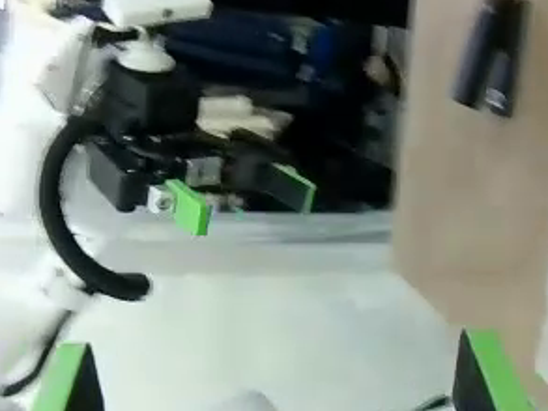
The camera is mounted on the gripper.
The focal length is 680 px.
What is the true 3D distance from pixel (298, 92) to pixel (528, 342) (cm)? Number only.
140

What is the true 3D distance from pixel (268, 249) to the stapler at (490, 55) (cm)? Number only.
150

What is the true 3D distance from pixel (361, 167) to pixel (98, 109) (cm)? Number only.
216

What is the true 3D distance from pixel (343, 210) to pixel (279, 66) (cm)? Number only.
76

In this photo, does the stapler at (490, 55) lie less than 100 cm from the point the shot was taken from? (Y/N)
Y

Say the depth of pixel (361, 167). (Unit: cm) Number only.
261

